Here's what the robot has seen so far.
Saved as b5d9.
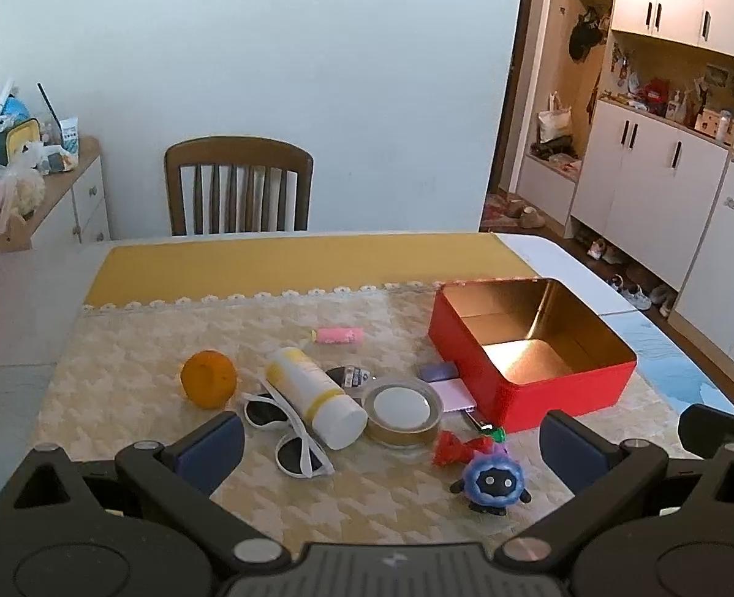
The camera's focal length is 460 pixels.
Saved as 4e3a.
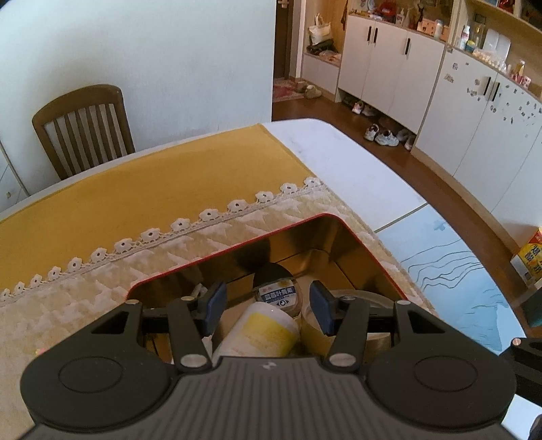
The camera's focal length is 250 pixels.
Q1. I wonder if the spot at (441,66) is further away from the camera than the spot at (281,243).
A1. yes

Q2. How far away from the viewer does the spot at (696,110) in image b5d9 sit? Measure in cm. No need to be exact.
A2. about 196 cm

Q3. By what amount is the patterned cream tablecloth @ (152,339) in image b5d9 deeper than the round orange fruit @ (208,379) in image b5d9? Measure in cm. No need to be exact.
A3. about 10 cm

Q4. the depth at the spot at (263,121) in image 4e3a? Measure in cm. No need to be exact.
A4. about 124 cm

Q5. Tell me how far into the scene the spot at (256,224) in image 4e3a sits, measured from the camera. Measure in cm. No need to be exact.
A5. about 28 cm

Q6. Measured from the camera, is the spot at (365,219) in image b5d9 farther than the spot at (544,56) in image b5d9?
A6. no

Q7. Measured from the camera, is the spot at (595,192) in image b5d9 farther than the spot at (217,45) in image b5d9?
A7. yes

